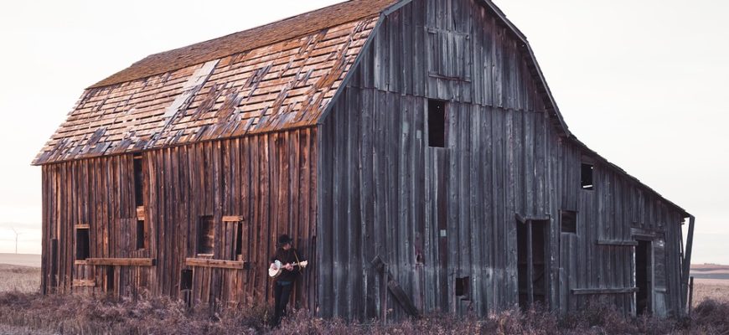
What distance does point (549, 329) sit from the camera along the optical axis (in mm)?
21125

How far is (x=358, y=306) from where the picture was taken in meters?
20.0

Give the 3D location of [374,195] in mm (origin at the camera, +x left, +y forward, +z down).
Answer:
(-200, 20562, 582)

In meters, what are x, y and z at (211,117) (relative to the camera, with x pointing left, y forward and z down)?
(3.57, 23.14, -1.16)

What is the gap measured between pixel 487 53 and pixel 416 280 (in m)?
5.77

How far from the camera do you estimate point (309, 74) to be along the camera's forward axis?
69.4 ft

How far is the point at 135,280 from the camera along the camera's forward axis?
25.3m

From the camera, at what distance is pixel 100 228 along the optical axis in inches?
1062

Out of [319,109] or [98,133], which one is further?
[98,133]

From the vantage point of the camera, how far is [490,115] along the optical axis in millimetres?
23344

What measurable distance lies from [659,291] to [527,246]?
5261mm

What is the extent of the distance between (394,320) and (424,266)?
1.46 meters

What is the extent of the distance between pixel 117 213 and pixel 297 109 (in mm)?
8358

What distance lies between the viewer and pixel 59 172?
28.9 m

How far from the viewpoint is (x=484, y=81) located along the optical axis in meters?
23.2

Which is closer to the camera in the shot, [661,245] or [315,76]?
[315,76]

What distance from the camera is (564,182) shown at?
81.6 feet

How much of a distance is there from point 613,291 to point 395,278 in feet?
24.9

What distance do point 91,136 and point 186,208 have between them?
6072 mm

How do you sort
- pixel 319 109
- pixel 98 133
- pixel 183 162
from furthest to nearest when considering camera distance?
pixel 98 133, pixel 183 162, pixel 319 109

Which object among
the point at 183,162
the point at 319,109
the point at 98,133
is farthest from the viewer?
the point at 98,133

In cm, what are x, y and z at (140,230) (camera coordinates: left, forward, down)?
(577, 2553, 163)
